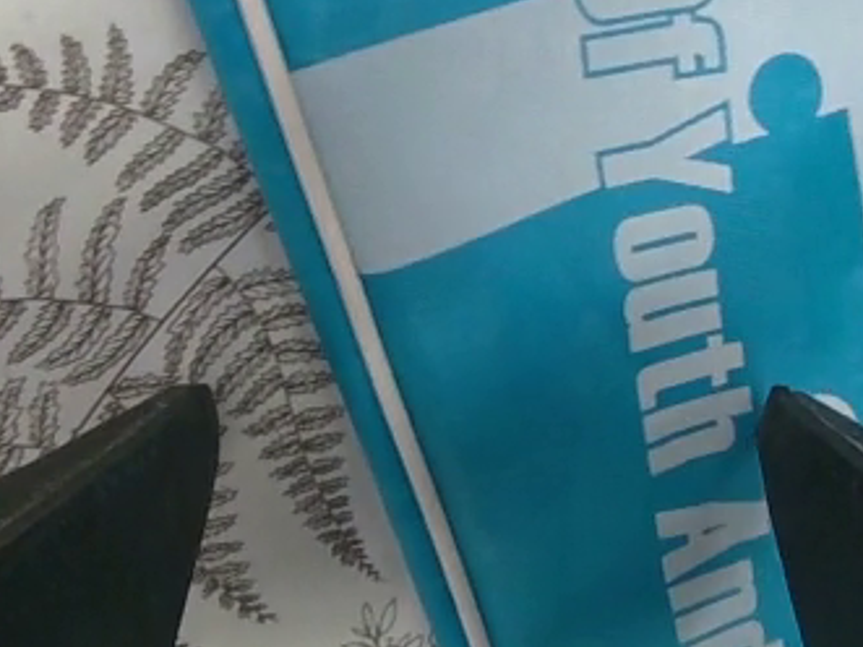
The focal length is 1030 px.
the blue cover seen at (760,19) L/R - Right
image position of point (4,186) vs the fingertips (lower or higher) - Higher
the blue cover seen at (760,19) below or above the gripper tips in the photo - Above
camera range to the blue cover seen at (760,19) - 0.14 metres
